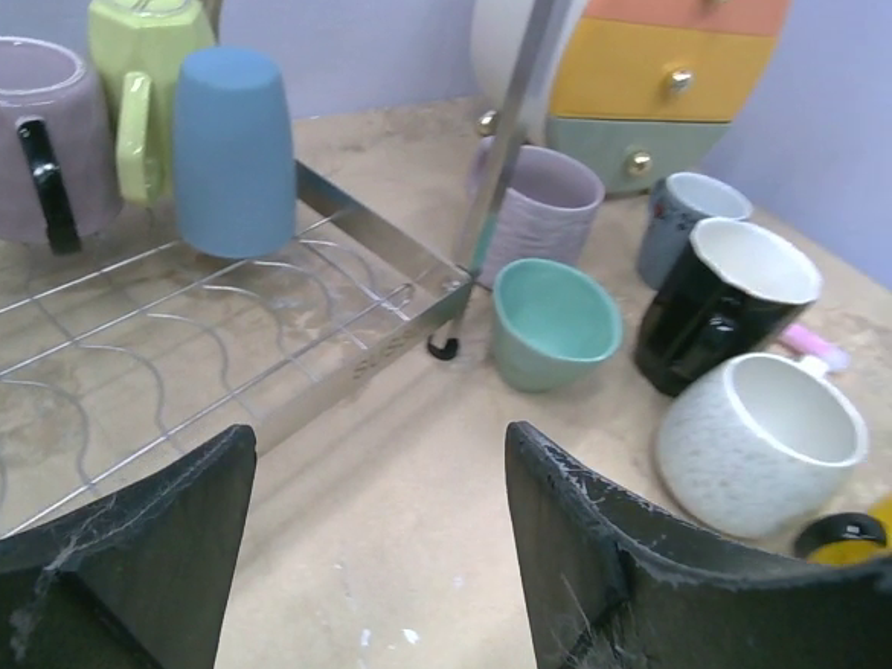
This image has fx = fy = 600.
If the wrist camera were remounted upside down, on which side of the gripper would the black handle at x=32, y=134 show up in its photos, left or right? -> right
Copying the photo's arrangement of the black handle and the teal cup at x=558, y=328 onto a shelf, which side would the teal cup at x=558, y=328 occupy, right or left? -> right
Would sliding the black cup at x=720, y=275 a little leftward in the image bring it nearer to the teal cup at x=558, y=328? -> yes
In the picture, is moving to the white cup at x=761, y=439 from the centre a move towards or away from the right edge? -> towards
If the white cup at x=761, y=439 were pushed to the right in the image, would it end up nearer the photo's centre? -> no
